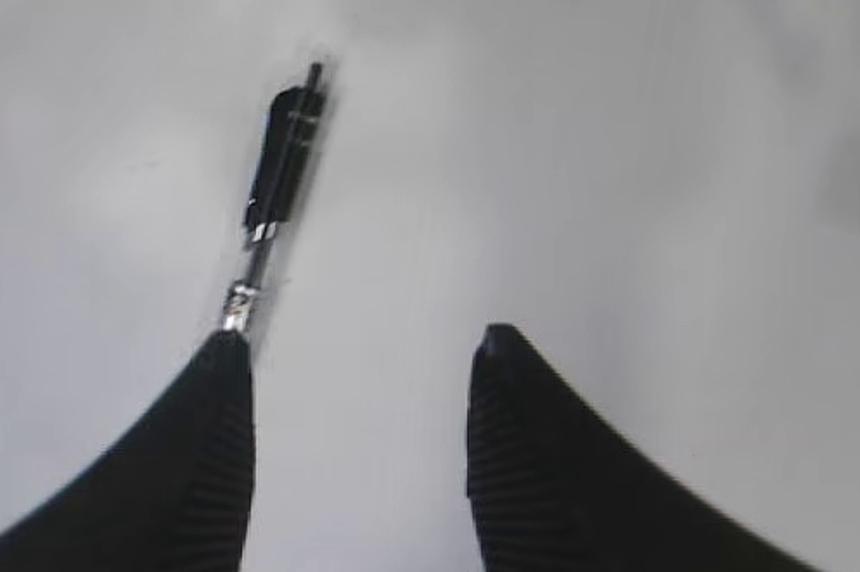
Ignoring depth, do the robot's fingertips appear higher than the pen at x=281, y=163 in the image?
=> no
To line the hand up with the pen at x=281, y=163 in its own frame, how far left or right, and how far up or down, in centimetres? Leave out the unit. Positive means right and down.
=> (-2.0, 3.2)
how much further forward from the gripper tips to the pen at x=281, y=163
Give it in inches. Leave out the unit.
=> 5.5
